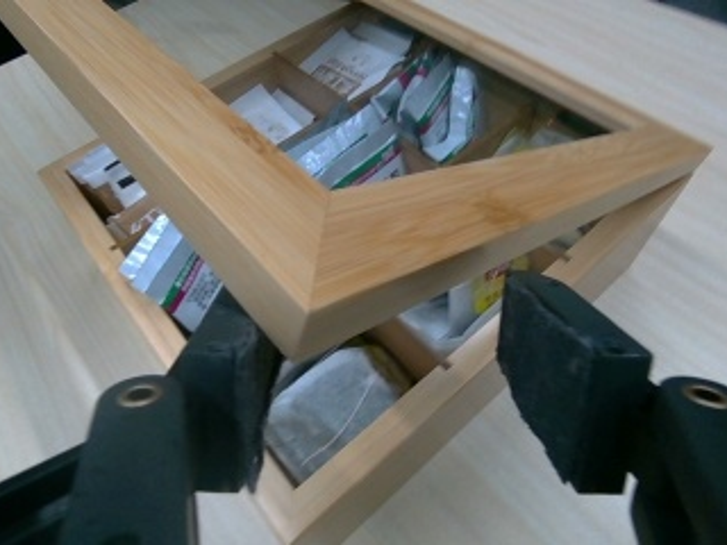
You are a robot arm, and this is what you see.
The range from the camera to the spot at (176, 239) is 0.206 m.
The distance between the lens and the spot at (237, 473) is 0.073 m.
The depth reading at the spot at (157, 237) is 0.207 m.
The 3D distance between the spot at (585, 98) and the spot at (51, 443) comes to 0.322 m.
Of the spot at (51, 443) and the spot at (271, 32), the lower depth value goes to the spot at (51, 443).
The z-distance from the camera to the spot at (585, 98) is 0.248 m.
